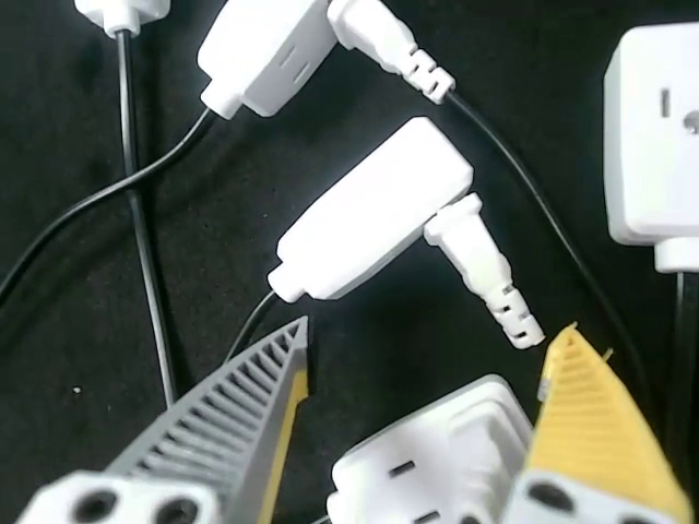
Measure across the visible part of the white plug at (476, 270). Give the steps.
Real size ≈ 3.7 cm
Opposite edges: (446, 206), (510, 340)
Size in the image = sqrt((510 - 446)^2 + (340 - 206)^2) = 148 px
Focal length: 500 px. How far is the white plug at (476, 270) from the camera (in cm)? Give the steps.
Distance = focal length * real size / size in the image = 500 * 3.7 / 148 = 12.5 cm
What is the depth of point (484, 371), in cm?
13.0
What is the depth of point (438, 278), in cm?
13.5
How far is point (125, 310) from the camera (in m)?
0.162
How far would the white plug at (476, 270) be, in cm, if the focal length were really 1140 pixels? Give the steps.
Distance = focal length * real size / size in the image = 1140 * 3.7 / 148 = 28.5 cm
